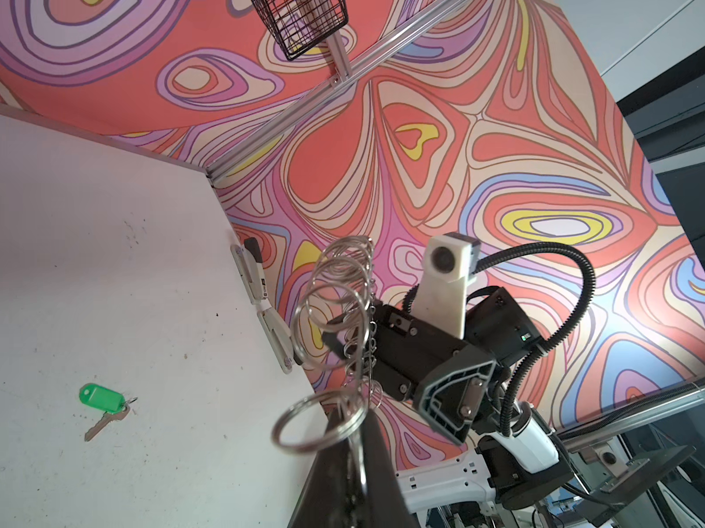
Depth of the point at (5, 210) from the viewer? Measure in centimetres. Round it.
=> 34 centimetres
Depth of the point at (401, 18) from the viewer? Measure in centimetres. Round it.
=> 70 centimetres
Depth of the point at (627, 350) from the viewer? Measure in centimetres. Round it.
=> 71 centimetres
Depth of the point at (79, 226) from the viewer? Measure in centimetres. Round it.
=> 41 centimetres
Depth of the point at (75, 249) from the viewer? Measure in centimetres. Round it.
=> 39 centimetres
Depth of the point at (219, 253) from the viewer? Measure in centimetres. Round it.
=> 68 centimetres
